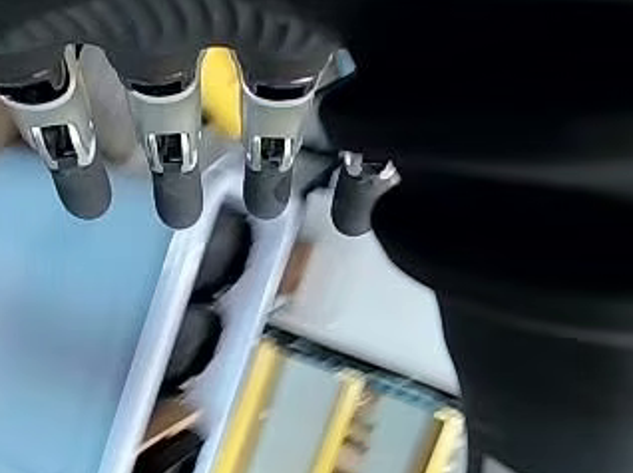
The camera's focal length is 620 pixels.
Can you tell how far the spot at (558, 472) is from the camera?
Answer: About 72mm from the camera.
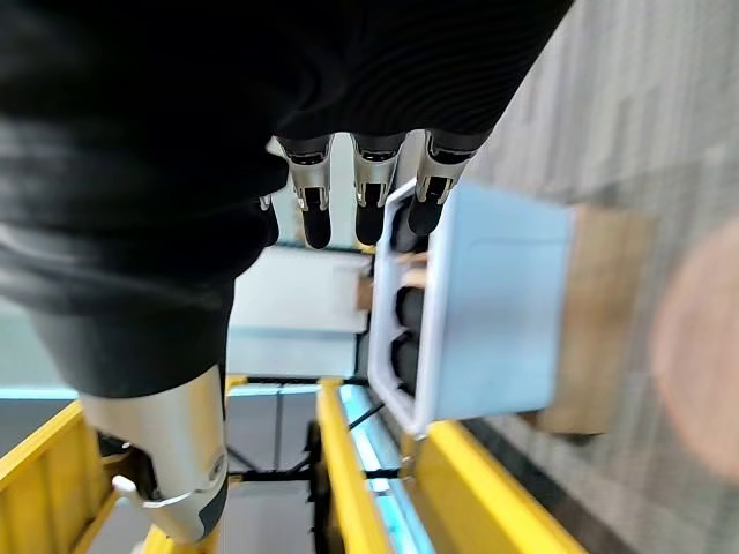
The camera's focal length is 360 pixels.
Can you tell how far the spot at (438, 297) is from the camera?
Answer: About 547mm from the camera.
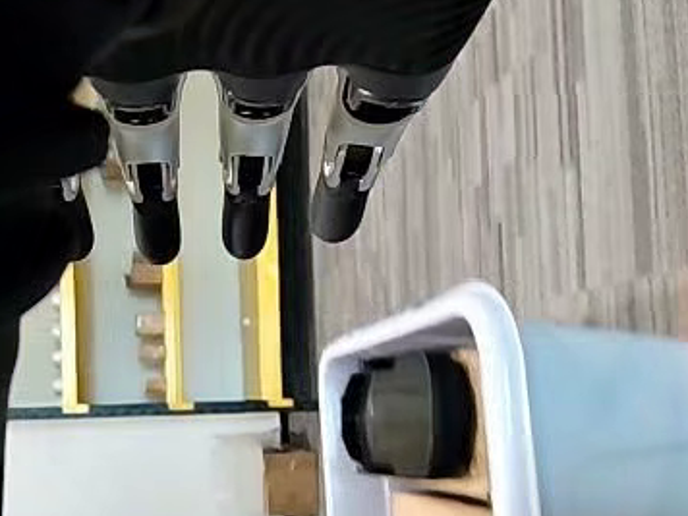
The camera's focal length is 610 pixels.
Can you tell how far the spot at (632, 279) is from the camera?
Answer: About 839mm from the camera.
